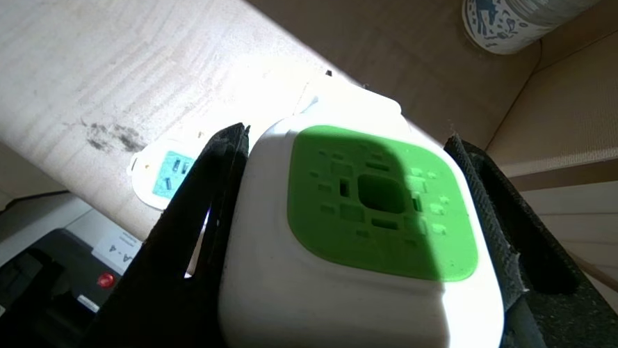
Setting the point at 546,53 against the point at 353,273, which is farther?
the point at 546,53

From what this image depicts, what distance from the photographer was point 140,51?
0.364 metres

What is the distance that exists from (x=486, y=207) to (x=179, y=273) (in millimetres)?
62

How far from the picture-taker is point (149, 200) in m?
0.321

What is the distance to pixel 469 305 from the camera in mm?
72

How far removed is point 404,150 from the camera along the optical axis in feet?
0.290

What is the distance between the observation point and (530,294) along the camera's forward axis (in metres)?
0.074

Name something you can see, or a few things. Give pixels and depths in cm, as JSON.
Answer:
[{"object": "power strip", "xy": [167, 172], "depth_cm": 32.3}]

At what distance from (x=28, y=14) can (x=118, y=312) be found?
383mm

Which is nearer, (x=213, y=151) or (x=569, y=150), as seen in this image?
(x=213, y=151)

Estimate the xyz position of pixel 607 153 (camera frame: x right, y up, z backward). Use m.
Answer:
(0.161, 0.011, -0.240)

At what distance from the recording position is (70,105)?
351 millimetres

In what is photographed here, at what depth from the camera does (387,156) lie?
8.6cm

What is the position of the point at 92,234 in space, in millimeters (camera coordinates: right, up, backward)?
(-409, -113, -839)

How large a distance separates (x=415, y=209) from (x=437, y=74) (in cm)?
34.1

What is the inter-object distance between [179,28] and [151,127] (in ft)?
0.286

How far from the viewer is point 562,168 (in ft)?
0.886

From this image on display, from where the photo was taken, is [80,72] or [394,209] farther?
[80,72]
